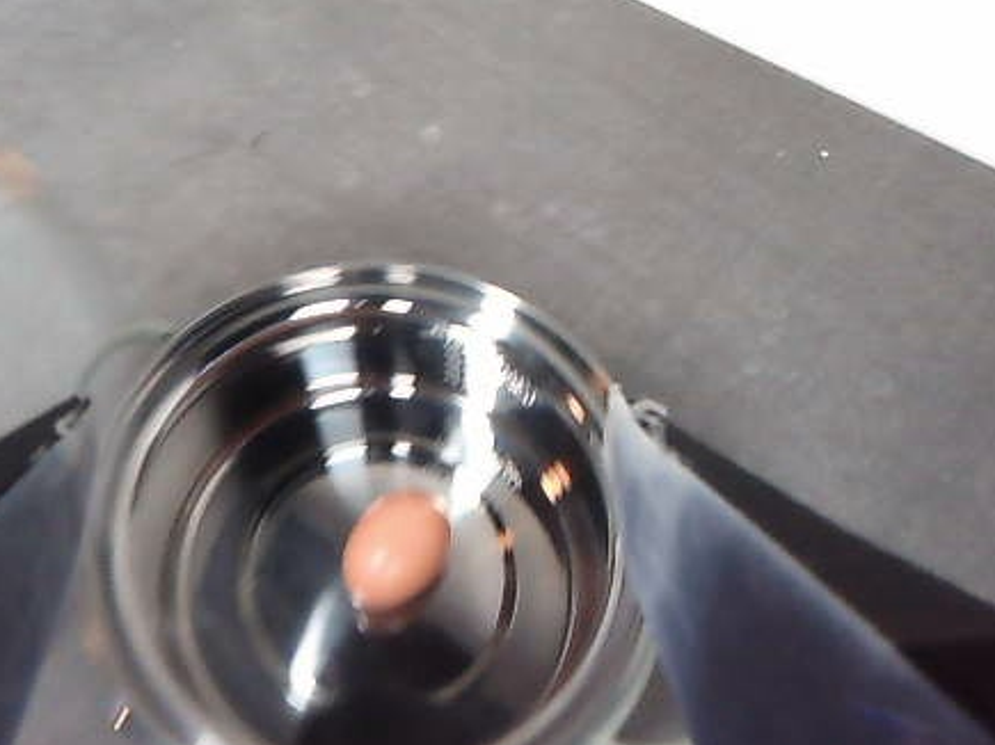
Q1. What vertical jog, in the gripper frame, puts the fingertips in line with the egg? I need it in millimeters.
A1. Down: 224 millimetres.

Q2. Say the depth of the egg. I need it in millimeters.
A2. About 447 millimetres.

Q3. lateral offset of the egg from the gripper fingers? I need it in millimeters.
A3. Right: 11 millimetres.

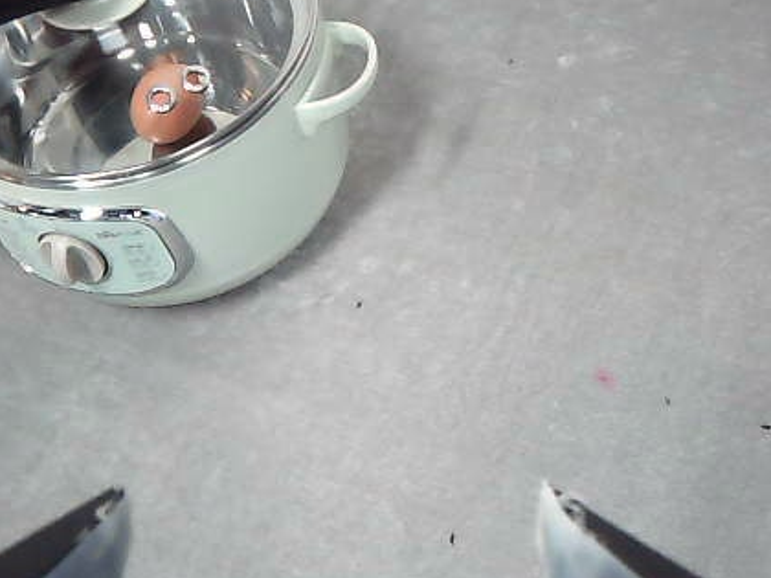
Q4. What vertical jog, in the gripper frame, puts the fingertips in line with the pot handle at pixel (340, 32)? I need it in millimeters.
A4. Up: 70 millimetres.

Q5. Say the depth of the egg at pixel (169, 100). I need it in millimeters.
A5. About 525 millimetres.

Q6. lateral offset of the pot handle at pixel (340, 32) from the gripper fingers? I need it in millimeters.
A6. Left: 4 millimetres.

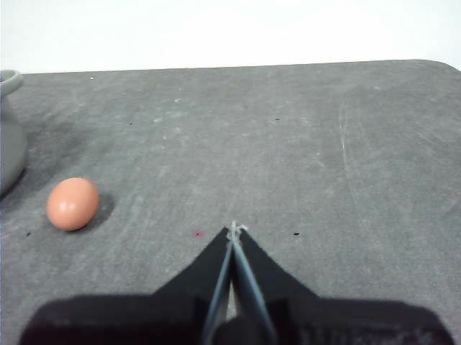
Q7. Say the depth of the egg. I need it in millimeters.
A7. About 287 millimetres.

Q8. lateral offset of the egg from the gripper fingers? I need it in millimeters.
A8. Left: 143 millimetres.

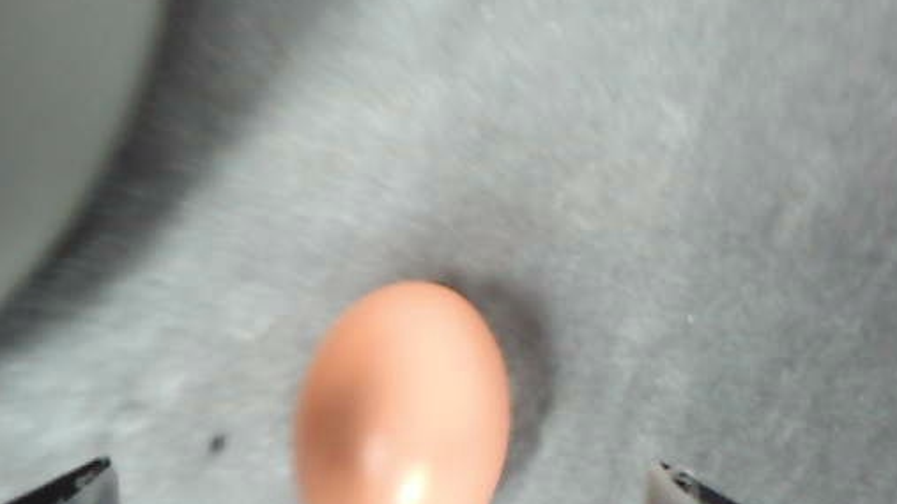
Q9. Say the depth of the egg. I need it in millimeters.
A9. About 145 millimetres.

